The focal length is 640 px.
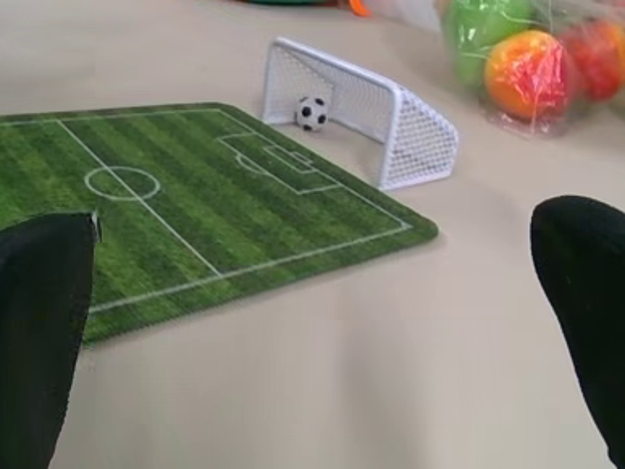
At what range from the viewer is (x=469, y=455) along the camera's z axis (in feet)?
0.572

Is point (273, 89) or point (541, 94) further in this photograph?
point (541, 94)

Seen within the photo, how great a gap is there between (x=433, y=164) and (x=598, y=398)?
0.268m

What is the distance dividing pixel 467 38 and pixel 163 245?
357 millimetres

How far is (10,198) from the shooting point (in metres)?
0.258

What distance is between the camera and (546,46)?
18.18 inches

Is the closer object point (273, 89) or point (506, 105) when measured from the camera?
point (273, 89)

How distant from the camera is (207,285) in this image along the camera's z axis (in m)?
0.224

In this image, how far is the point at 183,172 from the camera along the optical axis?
309 mm

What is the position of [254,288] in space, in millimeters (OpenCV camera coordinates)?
(-20, 19, 227)

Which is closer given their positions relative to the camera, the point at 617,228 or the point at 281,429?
the point at 617,228

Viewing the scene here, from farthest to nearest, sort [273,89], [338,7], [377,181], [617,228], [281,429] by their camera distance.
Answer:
1. [338,7]
2. [273,89]
3. [377,181]
4. [281,429]
5. [617,228]

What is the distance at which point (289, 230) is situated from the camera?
0.270 m

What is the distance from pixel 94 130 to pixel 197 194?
0.091 metres

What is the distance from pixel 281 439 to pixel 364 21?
74.3 centimetres

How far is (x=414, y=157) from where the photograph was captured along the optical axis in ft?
1.096

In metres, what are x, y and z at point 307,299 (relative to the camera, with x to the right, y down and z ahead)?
(-0.002, 0.022, 0.227)

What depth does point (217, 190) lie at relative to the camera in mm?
297

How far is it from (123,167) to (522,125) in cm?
30.2

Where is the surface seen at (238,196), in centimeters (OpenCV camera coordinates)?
(-3.4, -1.8, 29.3)

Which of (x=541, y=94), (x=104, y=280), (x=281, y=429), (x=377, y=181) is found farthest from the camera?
(x=541, y=94)

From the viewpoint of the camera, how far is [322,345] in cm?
20.6

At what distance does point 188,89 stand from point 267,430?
31.2 centimetres
